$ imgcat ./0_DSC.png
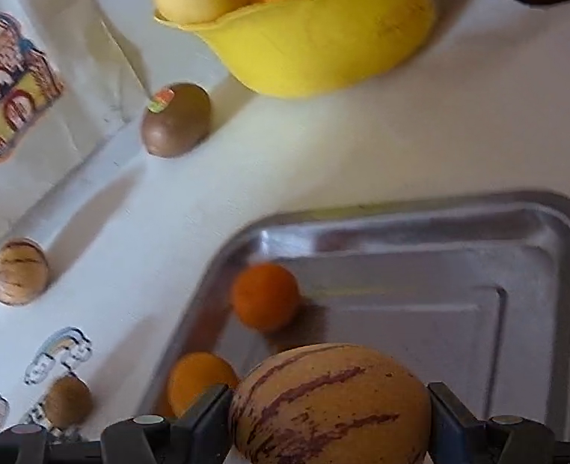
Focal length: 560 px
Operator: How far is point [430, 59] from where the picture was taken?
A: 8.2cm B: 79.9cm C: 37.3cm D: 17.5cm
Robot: C: 37.3cm
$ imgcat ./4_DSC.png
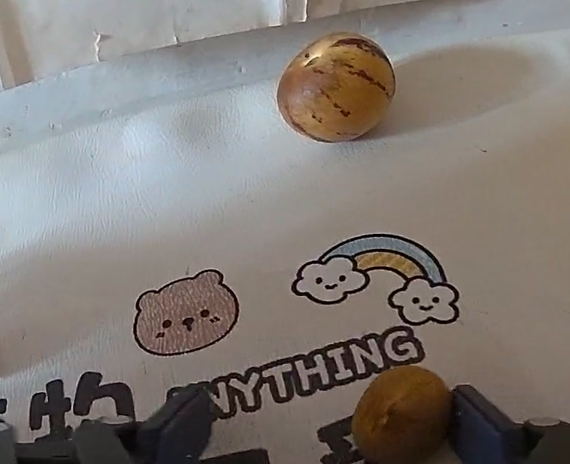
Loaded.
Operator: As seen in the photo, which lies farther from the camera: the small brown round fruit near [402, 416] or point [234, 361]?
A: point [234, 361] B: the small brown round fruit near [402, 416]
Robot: A: point [234, 361]
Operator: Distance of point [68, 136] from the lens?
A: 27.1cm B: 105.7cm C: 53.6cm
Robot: A: 27.1cm
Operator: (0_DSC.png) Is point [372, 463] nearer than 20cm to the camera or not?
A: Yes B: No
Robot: A: Yes
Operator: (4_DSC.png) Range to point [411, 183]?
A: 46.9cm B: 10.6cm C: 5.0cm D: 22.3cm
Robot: D: 22.3cm
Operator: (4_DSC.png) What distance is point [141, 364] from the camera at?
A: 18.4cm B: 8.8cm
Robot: A: 18.4cm
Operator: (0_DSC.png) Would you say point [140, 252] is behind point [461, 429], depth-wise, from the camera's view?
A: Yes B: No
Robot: A: Yes
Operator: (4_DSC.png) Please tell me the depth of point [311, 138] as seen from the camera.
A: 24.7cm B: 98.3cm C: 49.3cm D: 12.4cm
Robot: A: 24.7cm
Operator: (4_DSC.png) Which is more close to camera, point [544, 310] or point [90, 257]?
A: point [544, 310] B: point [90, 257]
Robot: A: point [544, 310]
